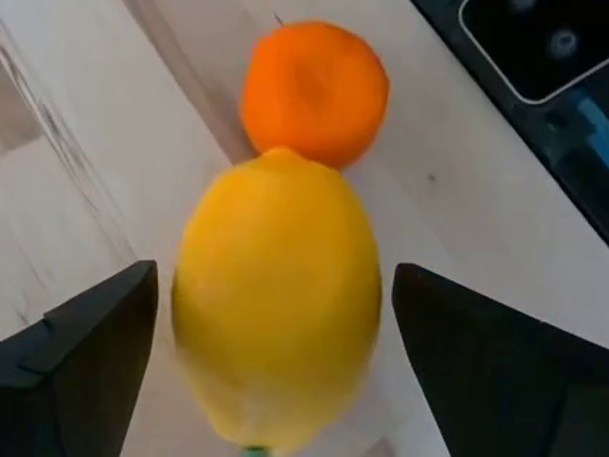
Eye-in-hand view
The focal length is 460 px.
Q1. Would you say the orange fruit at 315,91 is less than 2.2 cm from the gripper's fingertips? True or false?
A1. false

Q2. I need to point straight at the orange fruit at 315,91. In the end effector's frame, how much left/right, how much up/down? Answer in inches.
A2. 0.3 in right / 1.7 in up

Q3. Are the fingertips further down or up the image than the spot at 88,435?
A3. up

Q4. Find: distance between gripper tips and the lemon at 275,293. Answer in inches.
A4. about 0.7 in

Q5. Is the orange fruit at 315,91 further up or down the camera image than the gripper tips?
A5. up

